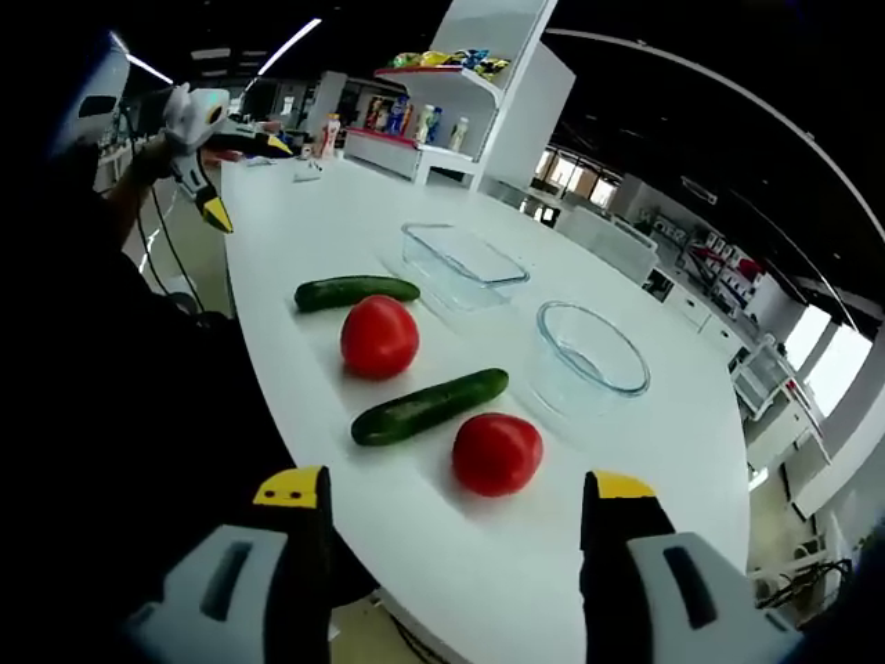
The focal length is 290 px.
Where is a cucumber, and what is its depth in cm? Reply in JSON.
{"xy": [401, 418], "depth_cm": 20.6}
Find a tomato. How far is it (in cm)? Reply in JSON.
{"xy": [379, 332], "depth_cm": 23.1}
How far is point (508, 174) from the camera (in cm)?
291.0
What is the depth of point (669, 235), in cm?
516.9
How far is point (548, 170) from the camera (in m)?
5.83
